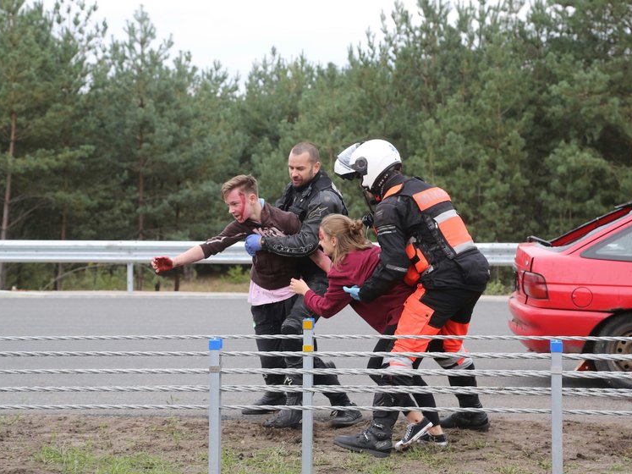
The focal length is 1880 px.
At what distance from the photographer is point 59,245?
30053mm

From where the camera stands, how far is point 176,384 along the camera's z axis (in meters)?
16.3

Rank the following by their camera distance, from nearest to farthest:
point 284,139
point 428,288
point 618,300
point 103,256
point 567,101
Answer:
point 428,288 → point 618,300 → point 103,256 → point 567,101 → point 284,139

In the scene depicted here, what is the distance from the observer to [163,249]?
29.8 metres

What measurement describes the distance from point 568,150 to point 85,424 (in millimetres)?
43740

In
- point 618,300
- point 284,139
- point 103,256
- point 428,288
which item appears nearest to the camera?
point 428,288

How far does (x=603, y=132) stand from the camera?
5930 cm

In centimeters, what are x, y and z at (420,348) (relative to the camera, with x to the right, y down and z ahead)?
(63, 67, 1137)

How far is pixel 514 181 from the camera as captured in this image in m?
58.3

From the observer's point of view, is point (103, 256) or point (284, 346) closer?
point (284, 346)

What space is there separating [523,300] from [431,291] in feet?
16.1

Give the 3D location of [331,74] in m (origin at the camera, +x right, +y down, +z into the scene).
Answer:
(0.59, -6.28, 72.94)

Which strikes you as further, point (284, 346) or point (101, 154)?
point (101, 154)

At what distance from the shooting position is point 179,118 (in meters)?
70.3

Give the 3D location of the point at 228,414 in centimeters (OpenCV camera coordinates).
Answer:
(-65, 132, 1406)

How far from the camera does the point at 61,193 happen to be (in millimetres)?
68202

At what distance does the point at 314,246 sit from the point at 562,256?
377 centimetres

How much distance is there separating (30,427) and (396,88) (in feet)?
164

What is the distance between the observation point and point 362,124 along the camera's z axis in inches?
2438

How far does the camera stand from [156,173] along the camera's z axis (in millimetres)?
72572

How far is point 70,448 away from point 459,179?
46.3m

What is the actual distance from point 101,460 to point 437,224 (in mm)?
2454

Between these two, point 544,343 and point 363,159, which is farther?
point 544,343
